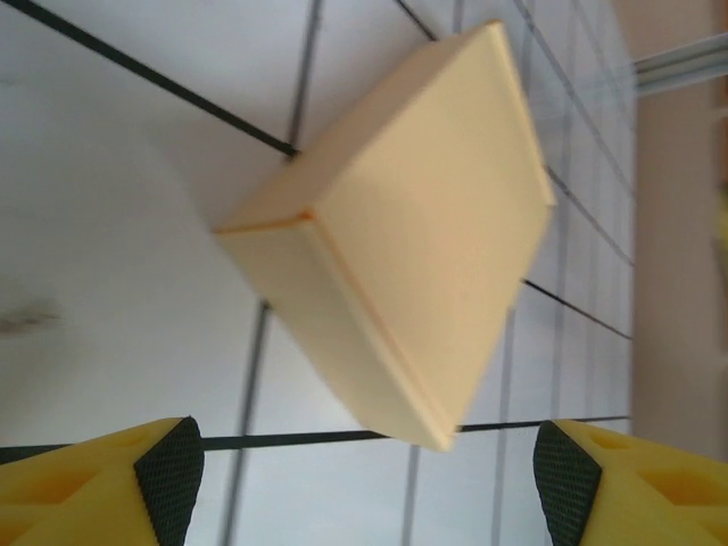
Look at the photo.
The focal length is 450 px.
From the lens, point [692, 271] is about 0.613 meters away.
From the lens, point [59, 106] is about 0.107 meters away.
From the lens, point [347, 438] is about 0.179 meters away.
From the lens, point [205, 365] is about 0.134 meters away.
